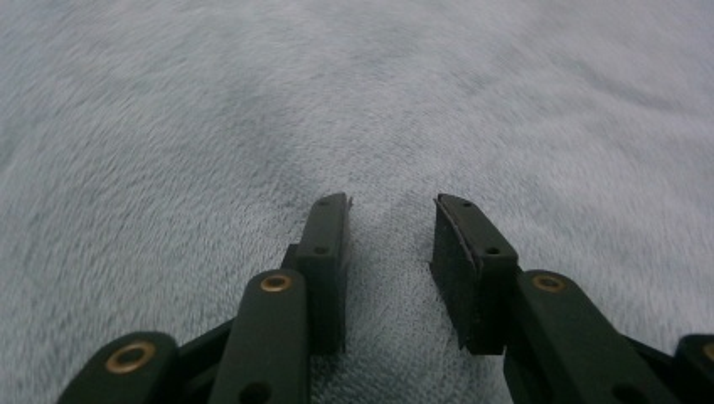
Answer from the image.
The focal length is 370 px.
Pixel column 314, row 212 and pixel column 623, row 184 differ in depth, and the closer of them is pixel column 314, row 212.
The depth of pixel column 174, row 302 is 94mm.
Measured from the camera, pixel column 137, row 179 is 121mm away.
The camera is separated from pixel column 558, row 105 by 183mm.
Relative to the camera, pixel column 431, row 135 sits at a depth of 164mm.
